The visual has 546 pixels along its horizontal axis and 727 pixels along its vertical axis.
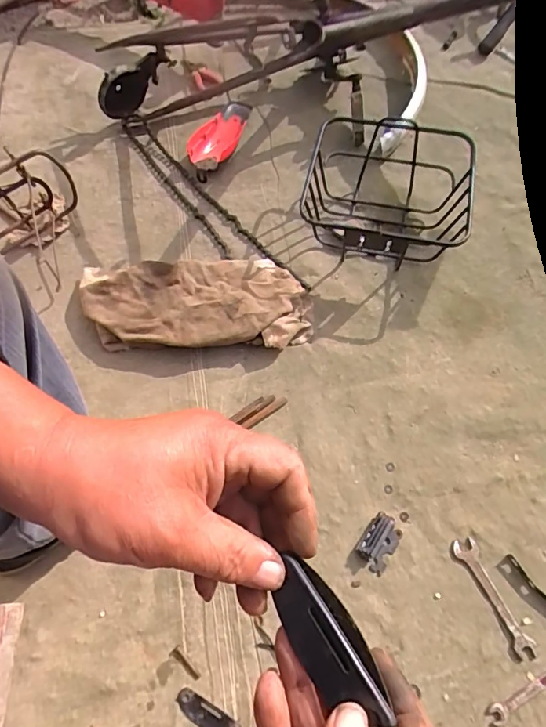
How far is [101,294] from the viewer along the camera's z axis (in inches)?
29.67

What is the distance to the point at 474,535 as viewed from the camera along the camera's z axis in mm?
635

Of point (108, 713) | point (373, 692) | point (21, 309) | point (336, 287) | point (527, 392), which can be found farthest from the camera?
point (336, 287)

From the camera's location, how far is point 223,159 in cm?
86.3

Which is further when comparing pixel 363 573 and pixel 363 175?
pixel 363 175

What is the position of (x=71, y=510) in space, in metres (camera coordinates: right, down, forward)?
(-0.085, 0.062, 0.197)

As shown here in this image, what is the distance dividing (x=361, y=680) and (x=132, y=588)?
502mm

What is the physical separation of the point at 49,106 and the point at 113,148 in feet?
0.73

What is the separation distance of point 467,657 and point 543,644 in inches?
3.81

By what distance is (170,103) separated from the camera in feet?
2.91

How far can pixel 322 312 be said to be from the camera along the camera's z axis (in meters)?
0.76

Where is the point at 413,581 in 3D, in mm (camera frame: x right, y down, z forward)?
(186, 288, 615)

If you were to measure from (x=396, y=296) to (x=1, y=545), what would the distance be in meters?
0.65

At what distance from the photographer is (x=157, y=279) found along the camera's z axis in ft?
2.49

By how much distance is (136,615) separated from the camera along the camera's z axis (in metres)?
0.60

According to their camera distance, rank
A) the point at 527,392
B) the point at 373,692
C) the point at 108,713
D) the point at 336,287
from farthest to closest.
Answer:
1. the point at 336,287
2. the point at 527,392
3. the point at 108,713
4. the point at 373,692

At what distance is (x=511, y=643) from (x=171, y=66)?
1.08 m

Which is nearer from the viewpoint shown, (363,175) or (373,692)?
(373,692)

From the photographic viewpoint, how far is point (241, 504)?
0.25 m

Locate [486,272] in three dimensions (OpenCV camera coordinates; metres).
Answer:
(0.358, -0.153, 0.780)

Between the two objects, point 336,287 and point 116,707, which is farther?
point 336,287

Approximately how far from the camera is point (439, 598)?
0.60 meters

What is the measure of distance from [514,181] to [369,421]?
530 mm
